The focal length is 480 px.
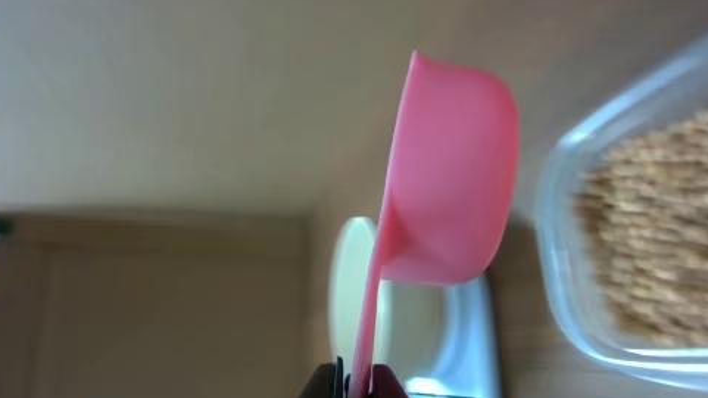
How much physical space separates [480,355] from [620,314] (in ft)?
0.650

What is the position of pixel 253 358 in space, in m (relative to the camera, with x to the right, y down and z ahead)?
(-0.244, 0.390, 1.154)

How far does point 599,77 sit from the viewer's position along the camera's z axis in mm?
316

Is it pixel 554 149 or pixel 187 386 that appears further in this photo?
pixel 187 386

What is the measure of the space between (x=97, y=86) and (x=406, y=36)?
451 millimetres

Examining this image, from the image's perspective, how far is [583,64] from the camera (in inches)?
12.98

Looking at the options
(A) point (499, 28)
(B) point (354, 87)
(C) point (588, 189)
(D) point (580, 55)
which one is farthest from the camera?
(B) point (354, 87)

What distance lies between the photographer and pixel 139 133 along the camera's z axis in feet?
2.715

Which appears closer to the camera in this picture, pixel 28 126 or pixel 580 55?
pixel 580 55

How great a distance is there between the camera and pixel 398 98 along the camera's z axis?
0.671m

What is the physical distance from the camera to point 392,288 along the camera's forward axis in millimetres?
381

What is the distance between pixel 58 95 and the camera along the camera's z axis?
714 mm

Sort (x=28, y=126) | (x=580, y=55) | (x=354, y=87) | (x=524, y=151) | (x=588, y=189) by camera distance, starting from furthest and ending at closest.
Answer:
(x=28, y=126), (x=354, y=87), (x=524, y=151), (x=580, y=55), (x=588, y=189)

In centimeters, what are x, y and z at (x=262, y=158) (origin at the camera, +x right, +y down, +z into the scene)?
(-17.6, -7.8, 92.8)

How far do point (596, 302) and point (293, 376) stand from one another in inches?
41.43

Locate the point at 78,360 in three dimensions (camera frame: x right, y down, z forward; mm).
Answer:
(-624, 366, 1067)

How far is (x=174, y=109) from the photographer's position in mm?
760

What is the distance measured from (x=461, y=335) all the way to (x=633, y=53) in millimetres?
248

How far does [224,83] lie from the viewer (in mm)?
695

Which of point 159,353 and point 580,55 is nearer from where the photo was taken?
point 580,55

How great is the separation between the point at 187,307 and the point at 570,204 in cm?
107.9

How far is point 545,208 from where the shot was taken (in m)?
0.248

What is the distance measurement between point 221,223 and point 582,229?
1099mm
